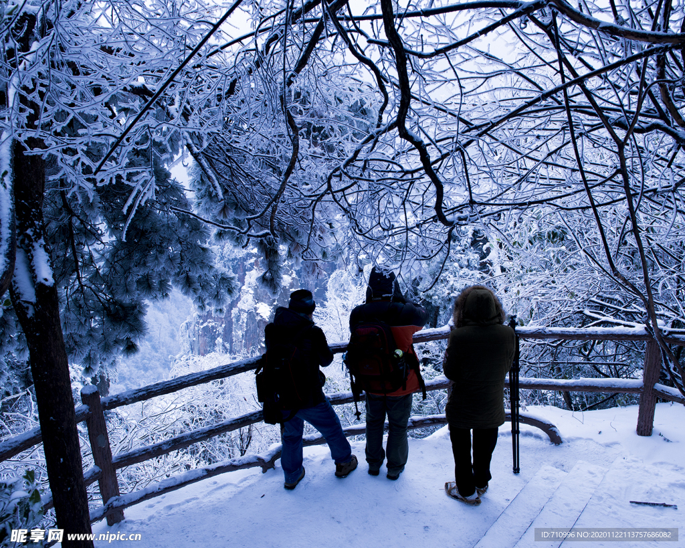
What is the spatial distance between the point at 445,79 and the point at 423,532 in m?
2.64

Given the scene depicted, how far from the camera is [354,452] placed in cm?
354

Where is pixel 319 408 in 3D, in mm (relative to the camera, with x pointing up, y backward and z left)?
(-999, -2764, 171)

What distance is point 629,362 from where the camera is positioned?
564 cm

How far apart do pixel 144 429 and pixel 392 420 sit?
8069mm

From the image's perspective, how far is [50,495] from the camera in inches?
96.7

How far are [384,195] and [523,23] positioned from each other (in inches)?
43.8

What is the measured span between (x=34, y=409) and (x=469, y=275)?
35.9ft

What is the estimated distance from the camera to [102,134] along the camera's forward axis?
1.79 metres

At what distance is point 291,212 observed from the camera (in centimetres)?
329

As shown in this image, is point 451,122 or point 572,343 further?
point 572,343

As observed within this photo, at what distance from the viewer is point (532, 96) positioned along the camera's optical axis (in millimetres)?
2217

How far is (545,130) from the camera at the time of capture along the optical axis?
2416 mm

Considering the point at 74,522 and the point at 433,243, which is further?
the point at 433,243

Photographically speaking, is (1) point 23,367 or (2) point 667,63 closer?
(2) point 667,63

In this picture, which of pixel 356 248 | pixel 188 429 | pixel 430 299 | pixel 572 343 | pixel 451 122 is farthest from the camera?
pixel 430 299

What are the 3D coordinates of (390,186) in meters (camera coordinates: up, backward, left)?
(0.54, -2.30, -0.30)

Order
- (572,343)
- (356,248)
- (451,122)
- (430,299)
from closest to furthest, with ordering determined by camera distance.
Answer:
(451,122) < (356,248) < (572,343) < (430,299)

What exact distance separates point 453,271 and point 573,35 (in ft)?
33.9

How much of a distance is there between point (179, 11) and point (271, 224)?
1.12 meters

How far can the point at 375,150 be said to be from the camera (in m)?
2.56

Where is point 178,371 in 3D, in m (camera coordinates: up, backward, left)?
(-3.69, -14.05, 6.18)

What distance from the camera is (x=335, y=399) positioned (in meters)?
3.39
